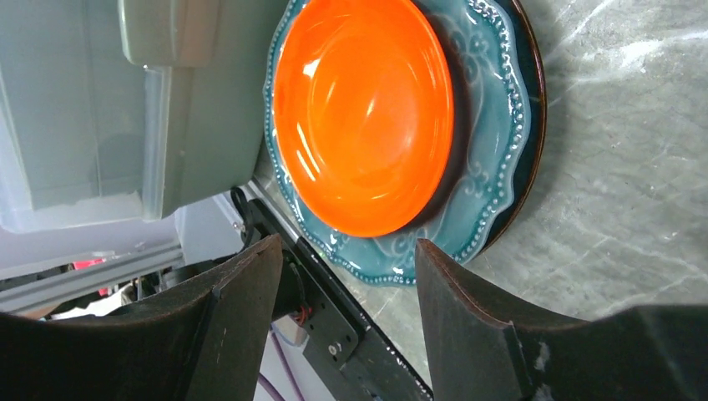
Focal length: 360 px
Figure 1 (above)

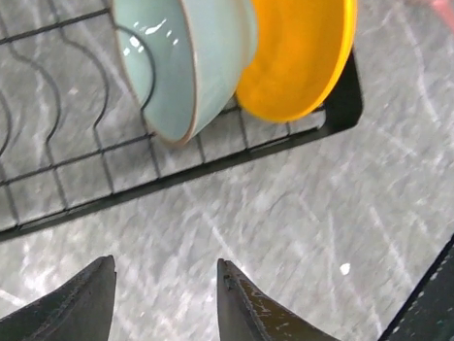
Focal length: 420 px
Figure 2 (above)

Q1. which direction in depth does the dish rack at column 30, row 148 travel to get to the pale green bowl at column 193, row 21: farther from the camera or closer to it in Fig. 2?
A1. closer

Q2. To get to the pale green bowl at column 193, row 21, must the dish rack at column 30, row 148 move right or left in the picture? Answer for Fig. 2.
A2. right

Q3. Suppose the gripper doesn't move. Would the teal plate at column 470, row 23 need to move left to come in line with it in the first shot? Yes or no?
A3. yes

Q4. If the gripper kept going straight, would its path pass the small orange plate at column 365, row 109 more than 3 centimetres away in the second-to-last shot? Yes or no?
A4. no

